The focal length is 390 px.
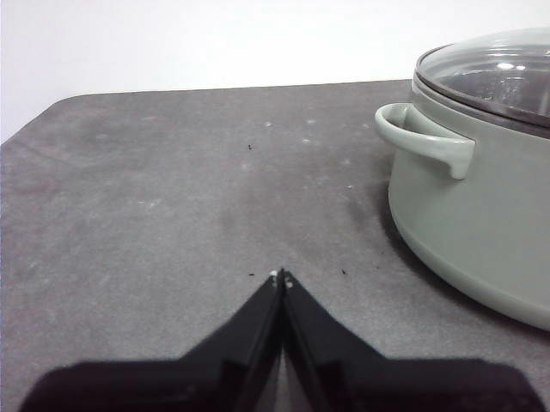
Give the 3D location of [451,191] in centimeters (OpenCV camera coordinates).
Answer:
(10.4, -0.9, 23.9)

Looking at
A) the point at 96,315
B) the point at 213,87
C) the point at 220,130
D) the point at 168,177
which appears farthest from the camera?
the point at 213,87

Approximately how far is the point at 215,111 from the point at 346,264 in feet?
1.37

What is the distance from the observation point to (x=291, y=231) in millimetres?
356

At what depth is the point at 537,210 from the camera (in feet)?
0.67

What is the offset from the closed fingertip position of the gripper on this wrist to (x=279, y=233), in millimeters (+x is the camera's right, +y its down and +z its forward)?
(-1, -3, 221)

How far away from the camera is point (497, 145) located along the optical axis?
0.683 ft

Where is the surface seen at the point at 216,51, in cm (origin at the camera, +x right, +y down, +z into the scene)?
(-12.0, -28.6, 71.9)

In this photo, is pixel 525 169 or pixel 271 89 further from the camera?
pixel 271 89

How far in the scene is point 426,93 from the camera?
251 millimetres

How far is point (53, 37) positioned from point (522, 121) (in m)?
0.76

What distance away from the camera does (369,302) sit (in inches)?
11.04

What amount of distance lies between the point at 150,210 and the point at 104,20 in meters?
0.47

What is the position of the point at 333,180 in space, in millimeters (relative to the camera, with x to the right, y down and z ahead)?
(57, -29, 432)

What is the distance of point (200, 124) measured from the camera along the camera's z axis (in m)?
0.59

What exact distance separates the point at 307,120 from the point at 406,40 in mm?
300

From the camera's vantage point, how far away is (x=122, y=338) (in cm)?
26.0

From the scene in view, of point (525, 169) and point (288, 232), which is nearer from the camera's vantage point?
point (525, 169)

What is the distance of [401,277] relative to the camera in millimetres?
301

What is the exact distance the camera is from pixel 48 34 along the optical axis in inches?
26.89

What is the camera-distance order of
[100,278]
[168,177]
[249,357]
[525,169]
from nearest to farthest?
[249,357] < [525,169] < [100,278] < [168,177]

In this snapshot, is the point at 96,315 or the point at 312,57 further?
the point at 312,57

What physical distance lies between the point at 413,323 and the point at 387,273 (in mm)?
50

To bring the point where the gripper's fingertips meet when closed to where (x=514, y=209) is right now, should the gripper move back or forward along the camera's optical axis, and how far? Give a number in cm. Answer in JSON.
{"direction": "forward", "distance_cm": 8.0}

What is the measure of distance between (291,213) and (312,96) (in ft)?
1.24

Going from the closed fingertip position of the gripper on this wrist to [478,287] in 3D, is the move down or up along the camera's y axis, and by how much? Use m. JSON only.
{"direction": "down", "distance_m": 0.024}

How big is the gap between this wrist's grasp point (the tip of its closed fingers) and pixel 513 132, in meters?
0.15
